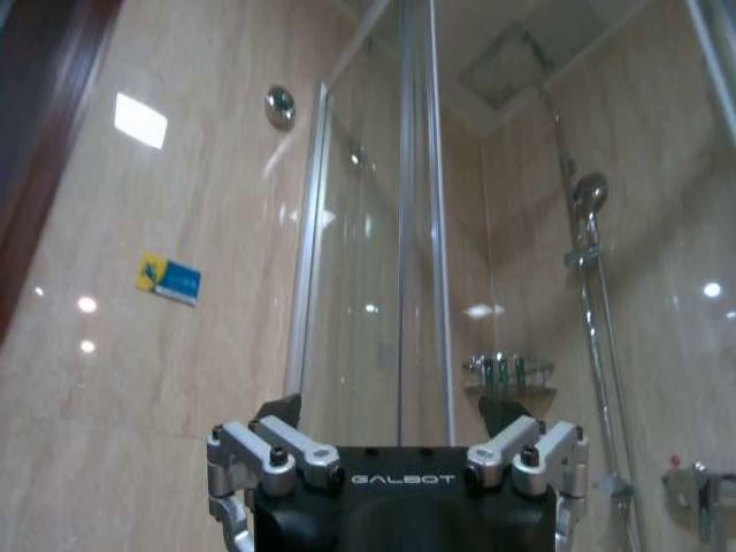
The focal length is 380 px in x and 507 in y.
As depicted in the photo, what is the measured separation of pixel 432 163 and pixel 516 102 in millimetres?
1018

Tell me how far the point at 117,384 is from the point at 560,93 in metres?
1.580

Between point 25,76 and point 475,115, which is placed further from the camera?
point 475,115

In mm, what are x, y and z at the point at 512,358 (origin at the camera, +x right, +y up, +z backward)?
(497, -205, -1302)

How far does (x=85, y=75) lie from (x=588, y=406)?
1406 mm

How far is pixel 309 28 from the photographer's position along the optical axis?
122.3cm

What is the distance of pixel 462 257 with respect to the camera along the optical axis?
4.627 feet

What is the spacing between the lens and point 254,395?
853mm

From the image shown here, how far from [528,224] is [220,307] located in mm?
1108

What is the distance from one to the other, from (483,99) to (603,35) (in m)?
0.416

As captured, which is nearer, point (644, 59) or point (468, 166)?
point (644, 59)

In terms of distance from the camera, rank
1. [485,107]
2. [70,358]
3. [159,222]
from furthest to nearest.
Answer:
[485,107]
[159,222]
[70,358]

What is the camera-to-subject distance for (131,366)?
2.396ft

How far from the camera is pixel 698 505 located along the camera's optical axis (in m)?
0.826

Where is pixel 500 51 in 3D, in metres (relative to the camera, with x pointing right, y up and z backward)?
(0.458, 0.600, -1.305)

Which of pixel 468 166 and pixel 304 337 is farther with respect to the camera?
pixel 468 166

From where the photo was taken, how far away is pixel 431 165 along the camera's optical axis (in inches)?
26.35

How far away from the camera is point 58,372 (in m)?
0.662

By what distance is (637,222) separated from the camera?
3.634ft

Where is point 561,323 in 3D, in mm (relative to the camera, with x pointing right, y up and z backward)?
(626, -107, -1215)

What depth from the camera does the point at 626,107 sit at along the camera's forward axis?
4.003 feet

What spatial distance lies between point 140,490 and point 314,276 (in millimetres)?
499

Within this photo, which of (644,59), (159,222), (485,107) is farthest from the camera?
(485,107)
